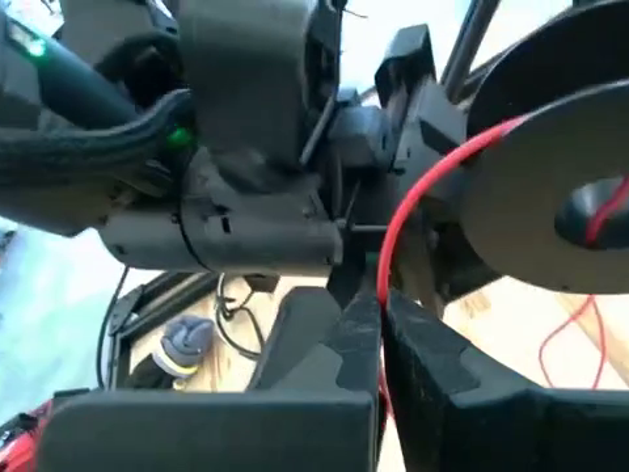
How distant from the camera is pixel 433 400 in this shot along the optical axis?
0.208 feet

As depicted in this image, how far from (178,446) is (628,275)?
122mm

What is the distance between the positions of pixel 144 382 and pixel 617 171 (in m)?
0.542

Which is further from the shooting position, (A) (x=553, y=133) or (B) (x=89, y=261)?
(B) (x=89, y=261)

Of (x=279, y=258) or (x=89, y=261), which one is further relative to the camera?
(x=89, y=261)

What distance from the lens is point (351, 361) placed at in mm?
68

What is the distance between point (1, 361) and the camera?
109.88 inches

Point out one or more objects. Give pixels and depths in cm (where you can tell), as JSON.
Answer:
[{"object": "black spool", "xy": [619, 197], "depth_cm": 10.2}, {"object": "red wire", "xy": [383, 283]}]

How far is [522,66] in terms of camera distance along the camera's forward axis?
0.102 m

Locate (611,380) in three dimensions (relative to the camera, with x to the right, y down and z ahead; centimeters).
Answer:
(22.0, 10.7, 29.5)

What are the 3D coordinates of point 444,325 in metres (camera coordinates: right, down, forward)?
(0.026, 0.018, 0.081)

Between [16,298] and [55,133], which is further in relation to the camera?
[16,298]

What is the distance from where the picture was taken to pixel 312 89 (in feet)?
0.396

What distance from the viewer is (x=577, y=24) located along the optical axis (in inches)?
3.57

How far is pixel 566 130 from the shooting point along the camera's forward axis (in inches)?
3.33

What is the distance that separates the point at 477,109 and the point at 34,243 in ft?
14.150

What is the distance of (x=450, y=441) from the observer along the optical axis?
0.057 meters

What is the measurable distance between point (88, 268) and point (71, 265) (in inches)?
9.31
